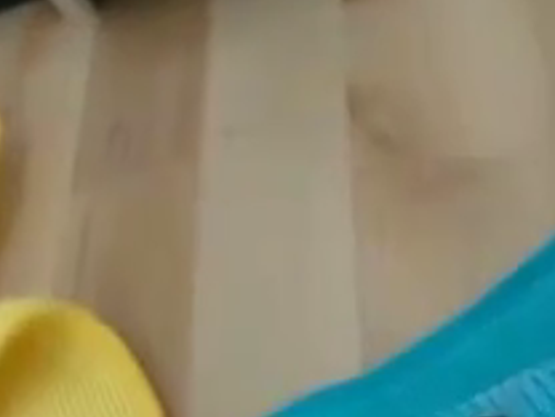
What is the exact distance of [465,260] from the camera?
192mm

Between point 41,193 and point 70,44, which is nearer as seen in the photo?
point 41,193

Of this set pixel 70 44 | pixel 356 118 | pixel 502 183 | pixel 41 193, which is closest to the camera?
pixel 502 183

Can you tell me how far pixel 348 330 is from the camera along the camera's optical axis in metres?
0.195

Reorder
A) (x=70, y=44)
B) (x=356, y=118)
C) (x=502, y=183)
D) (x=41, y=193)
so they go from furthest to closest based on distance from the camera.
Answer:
(x=70, y=44), (x=41, y=193), (x=356, y=118), (x=502, y=183)

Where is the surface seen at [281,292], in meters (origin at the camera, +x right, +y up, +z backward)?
(0.002, -0.020, -0.211)

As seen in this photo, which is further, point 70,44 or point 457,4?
point 70,44

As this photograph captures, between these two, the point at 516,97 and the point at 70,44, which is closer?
the point at 516,97

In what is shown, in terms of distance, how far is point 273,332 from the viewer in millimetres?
204

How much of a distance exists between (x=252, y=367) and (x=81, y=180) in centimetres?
9.5

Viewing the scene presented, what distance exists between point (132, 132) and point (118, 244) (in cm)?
4.2

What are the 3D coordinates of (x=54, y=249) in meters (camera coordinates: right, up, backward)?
(-0.060, -0.012, -0.255)

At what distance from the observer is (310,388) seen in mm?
190

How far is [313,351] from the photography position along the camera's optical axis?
0.196 metres

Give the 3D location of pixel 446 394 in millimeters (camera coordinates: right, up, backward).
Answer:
(33, -36, -165)

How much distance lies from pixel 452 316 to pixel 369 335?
1.9 centimetres

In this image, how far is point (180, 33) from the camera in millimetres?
292

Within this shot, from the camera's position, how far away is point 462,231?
0.648 ft

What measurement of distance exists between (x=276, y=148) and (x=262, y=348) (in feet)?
0.202

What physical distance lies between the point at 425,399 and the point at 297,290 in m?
0.052

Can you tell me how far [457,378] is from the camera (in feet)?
0.546

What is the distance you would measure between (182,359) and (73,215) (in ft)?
0.225

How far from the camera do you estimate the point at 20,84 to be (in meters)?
0.312
